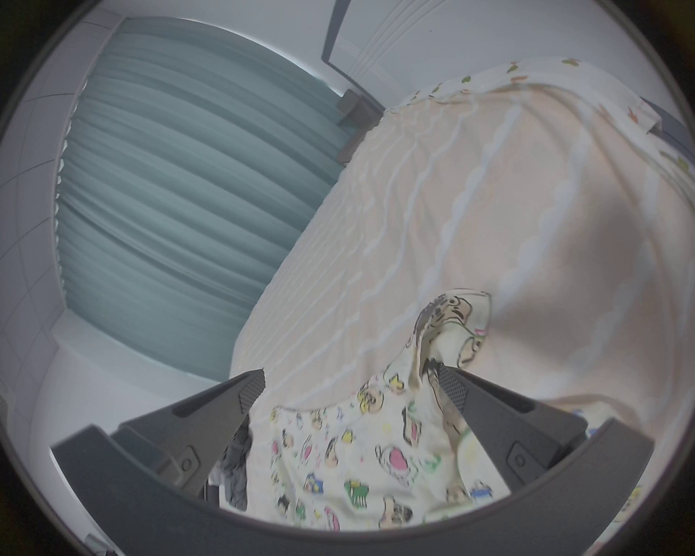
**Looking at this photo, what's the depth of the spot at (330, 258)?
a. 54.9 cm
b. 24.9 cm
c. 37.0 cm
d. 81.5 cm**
a

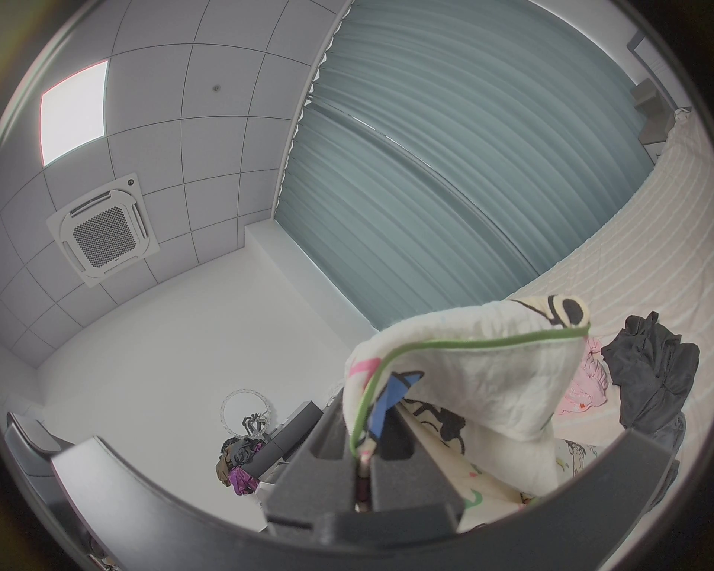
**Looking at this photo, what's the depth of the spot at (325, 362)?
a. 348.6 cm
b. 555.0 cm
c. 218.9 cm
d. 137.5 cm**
c

